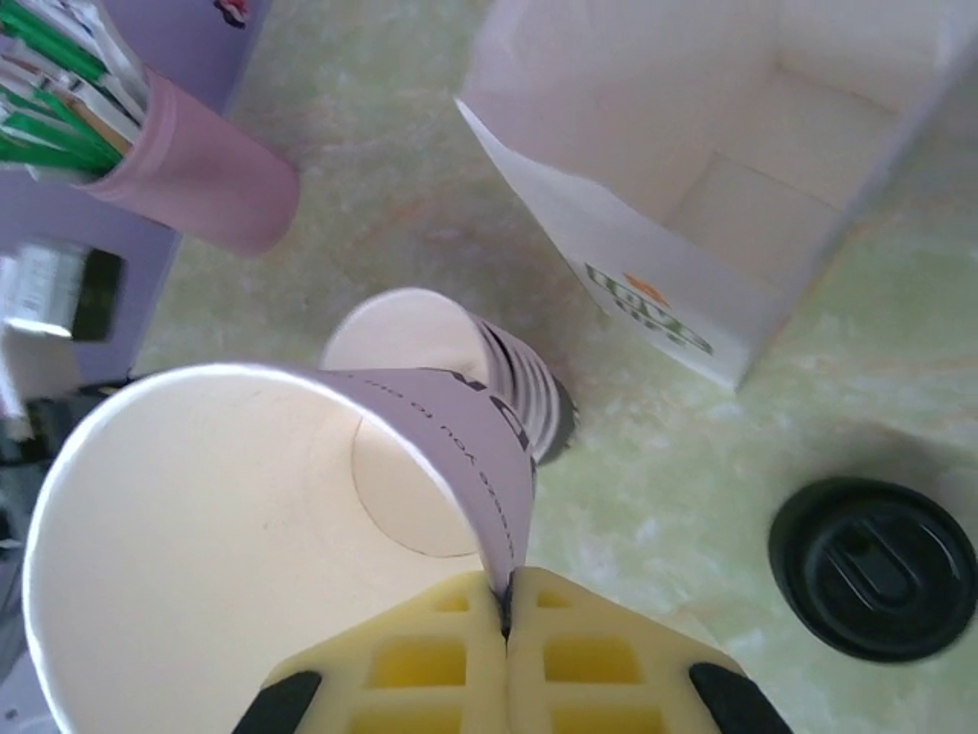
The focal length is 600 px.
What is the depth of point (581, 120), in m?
0.257
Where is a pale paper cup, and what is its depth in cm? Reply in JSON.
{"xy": [205, 543], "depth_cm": 13.5}
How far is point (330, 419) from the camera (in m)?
0.168
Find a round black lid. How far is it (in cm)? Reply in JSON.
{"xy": [874, 566], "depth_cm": 28.5}
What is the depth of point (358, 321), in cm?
27.6
